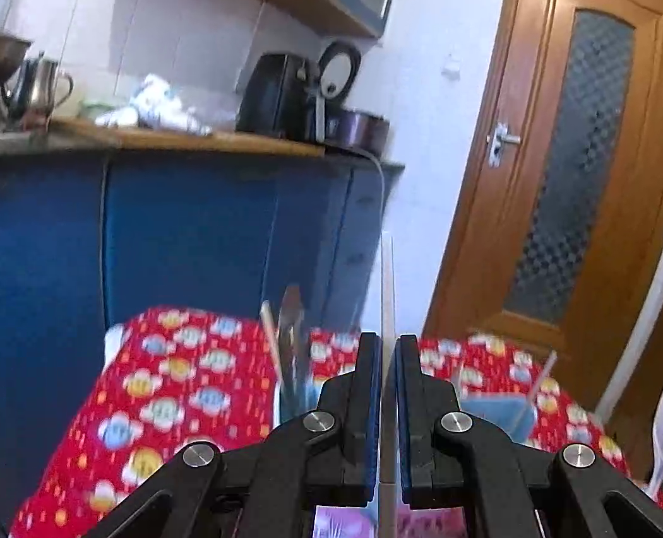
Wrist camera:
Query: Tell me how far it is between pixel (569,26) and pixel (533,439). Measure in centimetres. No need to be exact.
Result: ~150 cm.
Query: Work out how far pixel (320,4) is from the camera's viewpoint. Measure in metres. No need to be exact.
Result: ~1.15 m.
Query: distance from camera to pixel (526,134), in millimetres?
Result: ~1268 mm.
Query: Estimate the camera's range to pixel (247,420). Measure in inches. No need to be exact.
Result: ~14 in.
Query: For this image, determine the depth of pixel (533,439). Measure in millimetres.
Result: ~361 mm.
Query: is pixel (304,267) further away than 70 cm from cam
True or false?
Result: True.
